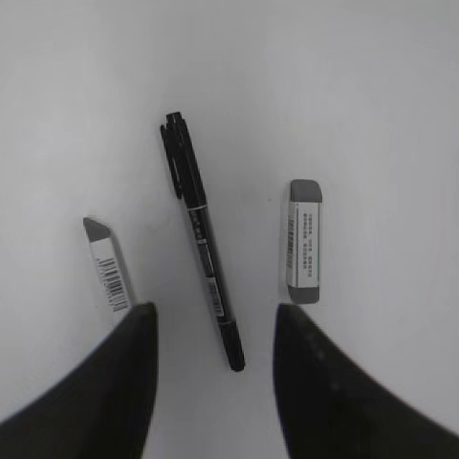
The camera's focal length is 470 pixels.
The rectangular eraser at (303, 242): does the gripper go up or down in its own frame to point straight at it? down
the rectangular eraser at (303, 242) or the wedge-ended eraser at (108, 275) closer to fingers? the wedge-ended eraser
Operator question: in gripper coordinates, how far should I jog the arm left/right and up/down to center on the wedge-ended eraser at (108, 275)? left 5.1 cm; down 3.5 cm
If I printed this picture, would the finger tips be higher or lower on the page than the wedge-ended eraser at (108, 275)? lower
